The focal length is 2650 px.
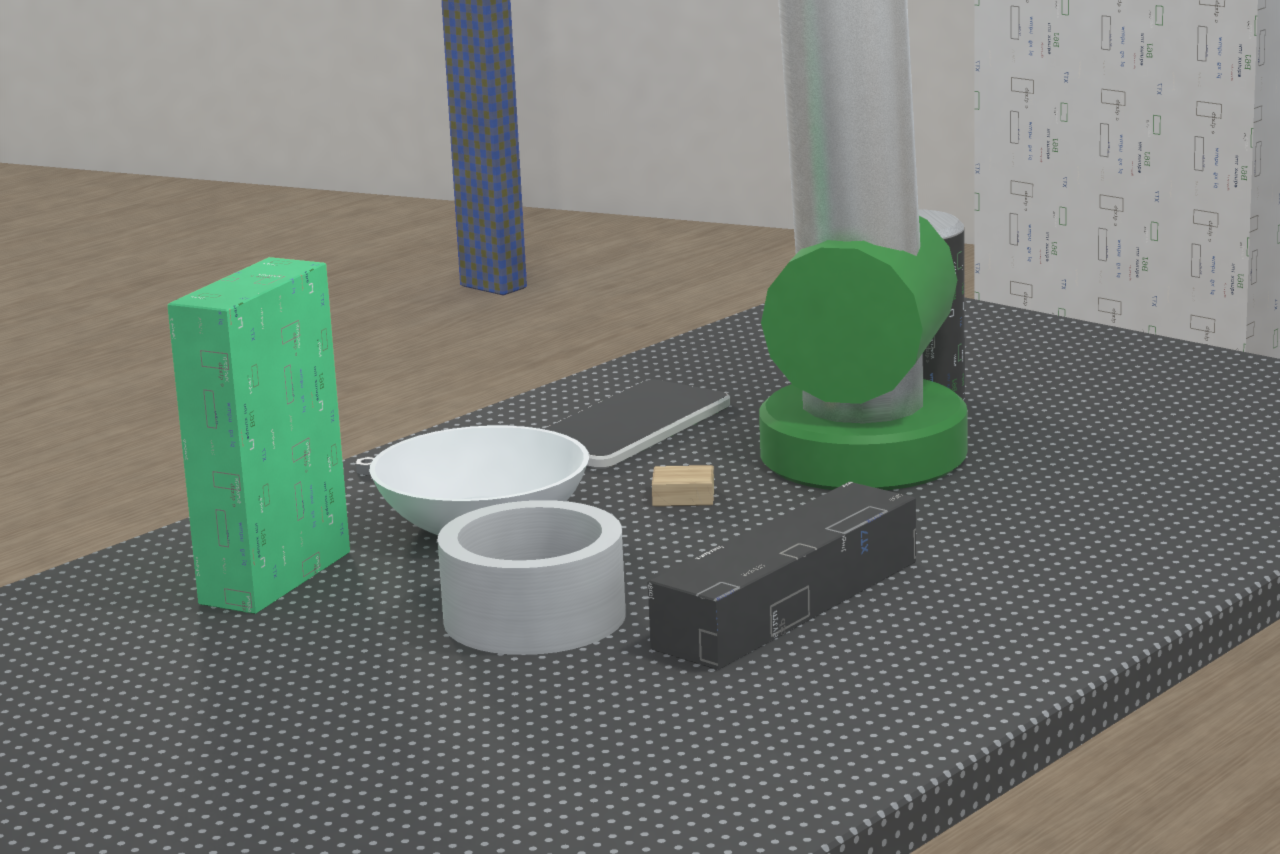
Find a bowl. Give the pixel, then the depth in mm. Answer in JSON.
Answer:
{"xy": [476, 471], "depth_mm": 1581}

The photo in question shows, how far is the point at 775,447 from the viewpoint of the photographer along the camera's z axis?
5.200 ft

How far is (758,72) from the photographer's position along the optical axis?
507.4cm

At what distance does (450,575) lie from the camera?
4.499 ft

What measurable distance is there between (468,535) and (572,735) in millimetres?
177

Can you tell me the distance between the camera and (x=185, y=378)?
1.40 meters

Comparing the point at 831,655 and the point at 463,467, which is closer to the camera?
the point at 831,655

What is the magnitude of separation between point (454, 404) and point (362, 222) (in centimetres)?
120.4

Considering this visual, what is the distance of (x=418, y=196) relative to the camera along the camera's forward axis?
18.065 ft

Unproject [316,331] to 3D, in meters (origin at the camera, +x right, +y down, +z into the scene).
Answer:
(-0.177, -0.052, 1.449)

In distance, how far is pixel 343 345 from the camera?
4.54m

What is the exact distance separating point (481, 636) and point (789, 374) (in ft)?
0.96

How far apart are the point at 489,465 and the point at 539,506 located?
0.524 ft

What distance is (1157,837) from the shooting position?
9.104 feet

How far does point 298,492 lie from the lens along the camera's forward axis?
1.45 m

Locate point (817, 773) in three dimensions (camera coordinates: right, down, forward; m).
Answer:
(0.082, 0.160, 1.221)

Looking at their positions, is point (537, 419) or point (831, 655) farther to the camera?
point (537, 419)

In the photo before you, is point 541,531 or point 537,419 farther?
point 537,419
